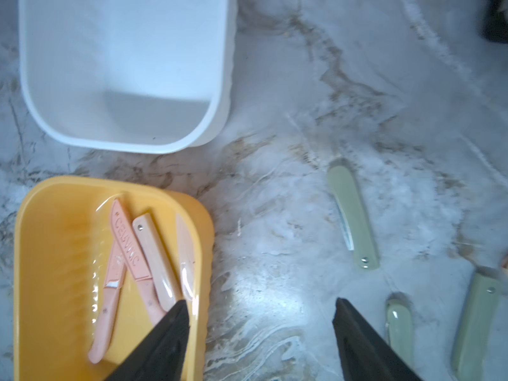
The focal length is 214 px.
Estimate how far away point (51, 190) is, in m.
0.181
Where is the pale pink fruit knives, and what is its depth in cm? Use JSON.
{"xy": [126, 244], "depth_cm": 22.5}
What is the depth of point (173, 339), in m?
0.078
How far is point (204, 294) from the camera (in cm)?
18.6
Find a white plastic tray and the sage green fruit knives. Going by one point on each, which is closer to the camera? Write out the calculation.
White plastic tray: pixel (111, 65), depth ~ 22.7 cm
Sage green fruit knives: pixel (353, 217), depth ~ 20.0 cm
Comparison: 20.0 < 22.7
Answer: sage green fruit knives
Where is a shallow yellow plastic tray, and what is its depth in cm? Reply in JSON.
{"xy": [51, 264], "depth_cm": 20.6}
